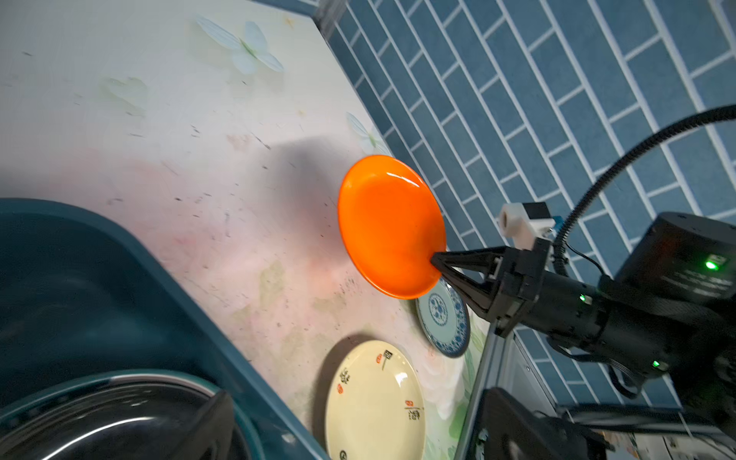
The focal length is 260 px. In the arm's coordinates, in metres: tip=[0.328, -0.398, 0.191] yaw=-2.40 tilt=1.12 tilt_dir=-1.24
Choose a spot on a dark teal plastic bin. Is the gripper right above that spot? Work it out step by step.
Dark teal plastic bin: at (96, 310)
Where the gripper would land: (217, 405)
Gap right in the image ≈ -0.097 m
Gap up in the image ≈ 0.056 m
Image right, in the arm's axes = (cos(yaw), sin(yaw)) = (cos(-2.40), sin(-2.40)) = (-0.737, -0.675)
Image up, in the arm's axes = (-sin(yaw), cos(yaw)) = (0.675, -0.737)
Move = gap right × image right + gap up × image up = -0.097 × (-0.737, -0.675) + 0.056 × (0.675, -0.737) = (0.109, 0.024) m
New position = tip + move = (0.328, -0.398) + (0.109, 0.024) = (0.437, -0.374) m
Distance to move = √(0.109² + 0.024²) = 0.112 m
Lined up (within 0.02 m)? 0.112 ≥ 0.02, so no
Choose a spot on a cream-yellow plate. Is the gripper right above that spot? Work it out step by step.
Cream-yellow plate: at (374, 417)
Where the gripper would land: (217, 405)
Gap right in the image ≈ 0.175 m
Gap up in the image ≈ -0.013 m
Image right, in the arm's axes = (cos(yaw), sin(yaw)) = (cos(-2.40), sin(-2.40)) = (-0.737, -0.675)
Image up, in the arm's axes = (-sin(yaw), cos(yaw)) = (0.675, -0.737)
Move = gap right × image right + gap up × image up = 0.175 × (-0.737, -0.675) + (-0.013) × (0.675, -0.737) = (-0.138, -0.109) m
New position = tip + move = (0.328, -0.398) + (-0.138, -0.109) = (0.190, -0.507) m
Distance to move = √((-0.138)² + (-0.109)²) = 0.176 m
Lined up (within 0.02 m)? 0.176 ≥ 0.02, so no
